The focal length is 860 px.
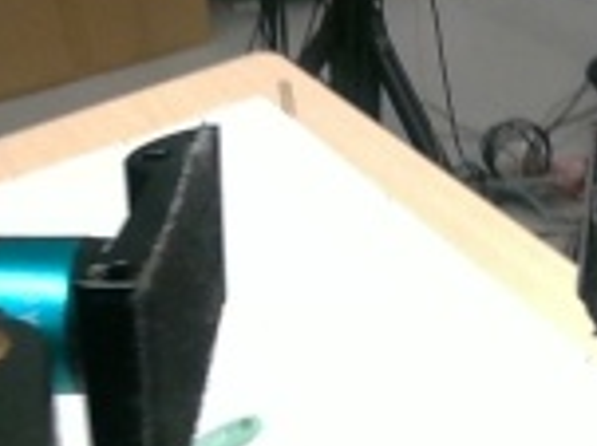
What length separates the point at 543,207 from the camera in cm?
163.8

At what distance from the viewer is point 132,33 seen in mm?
2124

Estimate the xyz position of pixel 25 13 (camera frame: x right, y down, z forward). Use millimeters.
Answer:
(-628, -486, 1965)

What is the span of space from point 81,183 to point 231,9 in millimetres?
1782

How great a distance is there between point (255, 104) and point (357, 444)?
375mm

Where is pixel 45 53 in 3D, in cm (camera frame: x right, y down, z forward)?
(-60.3, -40.9, 203.9)

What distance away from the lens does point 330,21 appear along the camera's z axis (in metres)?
1.608

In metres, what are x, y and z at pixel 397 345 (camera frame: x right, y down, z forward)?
(0.061, 0.075, 0.537)

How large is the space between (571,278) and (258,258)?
214mm

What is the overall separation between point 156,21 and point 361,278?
5.560ft

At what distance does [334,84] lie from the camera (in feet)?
5.501

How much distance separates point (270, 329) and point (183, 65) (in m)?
1.709

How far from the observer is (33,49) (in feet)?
6.632

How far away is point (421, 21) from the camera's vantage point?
2.312 m

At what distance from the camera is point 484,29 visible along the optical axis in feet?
7.465

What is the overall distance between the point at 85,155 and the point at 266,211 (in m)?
0.183

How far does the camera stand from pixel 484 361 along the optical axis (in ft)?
1.712

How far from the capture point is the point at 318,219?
0.638 meters
